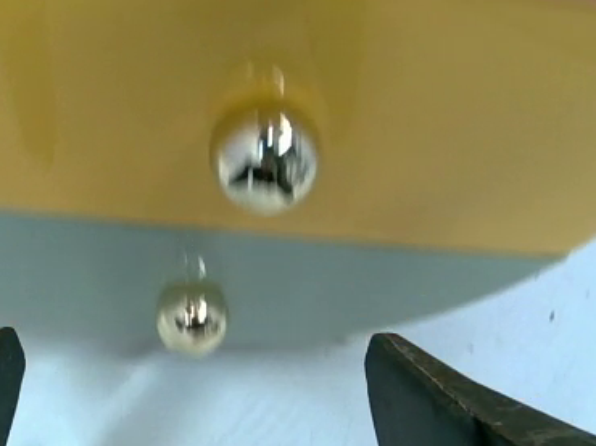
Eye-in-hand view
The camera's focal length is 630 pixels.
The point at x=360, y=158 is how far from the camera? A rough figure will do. 15 cm
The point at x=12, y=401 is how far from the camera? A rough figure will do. 14 cm
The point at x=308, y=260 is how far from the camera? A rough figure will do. 18 cm
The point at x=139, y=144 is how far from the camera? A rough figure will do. 13 cm
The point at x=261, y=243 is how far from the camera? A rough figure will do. 17 cm
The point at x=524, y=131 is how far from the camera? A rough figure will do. 15 cm
